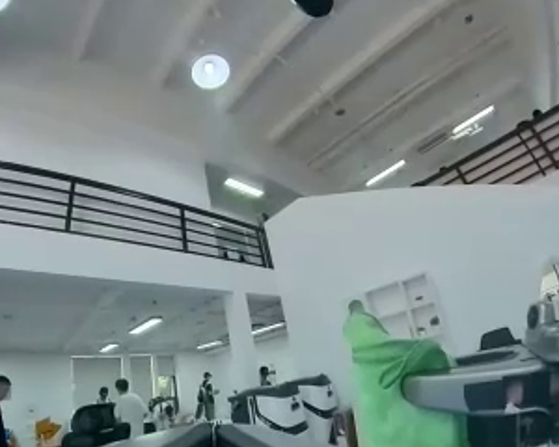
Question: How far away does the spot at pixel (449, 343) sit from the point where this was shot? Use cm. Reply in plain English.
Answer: The range from the camera to the spot at pixel (449, 343) is 252.2 cm.

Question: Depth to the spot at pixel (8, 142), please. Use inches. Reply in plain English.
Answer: In camera coordinates, the spot at pixel (8, 142) has a depth of 91.1 in.

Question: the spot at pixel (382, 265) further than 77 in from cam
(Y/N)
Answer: Y

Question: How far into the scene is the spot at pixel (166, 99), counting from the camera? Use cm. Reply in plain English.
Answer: The spot at pixel (166, 99) lies at roughly 459.8 cm from the camera.

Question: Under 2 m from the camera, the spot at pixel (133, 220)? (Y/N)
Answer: N

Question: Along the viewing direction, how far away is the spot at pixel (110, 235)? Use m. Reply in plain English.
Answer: From the lens, the spot at pixel (110, 235) is about 2.793 m away.

